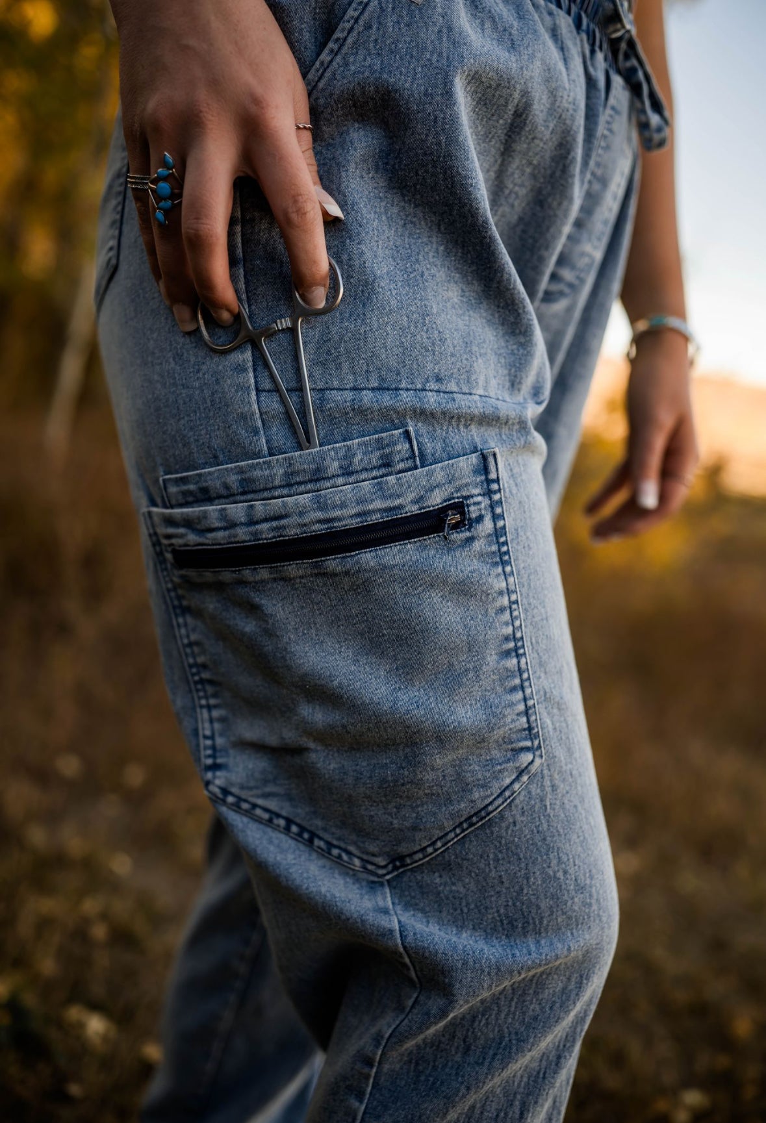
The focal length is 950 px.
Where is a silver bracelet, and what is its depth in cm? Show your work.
Position in the image: (661, 327)
Endpoints: (631, 329), (695, 336)
Span in the image = √((695 - 631)² + (336 - 329)²) = 64 px
True span ≈ 4.7 cm
Depth = focal length × true span / span in the image = 950 × 4.7 / 64 = 69.8 cm
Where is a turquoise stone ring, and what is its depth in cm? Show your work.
Position in the image: (161, 189)
Endpoints: (163, 154), (163, 225)
Span in the image = 225 - 154 = 71 px
True span ≈ 3.1 cm
Depth = focal length × true span / span in the image = 950 × 3.1 / 71 = 41.5 cm
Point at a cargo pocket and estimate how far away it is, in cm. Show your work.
Position in the image: (358, 658)
Endpoints: (288, 497), (436, 850)
Span in the image = √((436 - 288)² + (850 - 497)²) = 383 px
True span ≈ 17.4 cm
Depth = focal length × true span / span in the image = 950 × 17.4 / 383 = 43.2 cm
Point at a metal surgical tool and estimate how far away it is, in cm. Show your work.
Position in the image: (262, 347)
Endpoints: (293, 286), (306, 448)
Span in the image = √((306 - 293)² + (448 - 286)²) = 163 px
True span ≈ 7.2 cm
Depth = focal length × true span / span in the image = 950 × 7.2 / 163 = 42.0 cm
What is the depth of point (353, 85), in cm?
42.4
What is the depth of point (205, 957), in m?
0.730
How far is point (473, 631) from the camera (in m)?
0.431
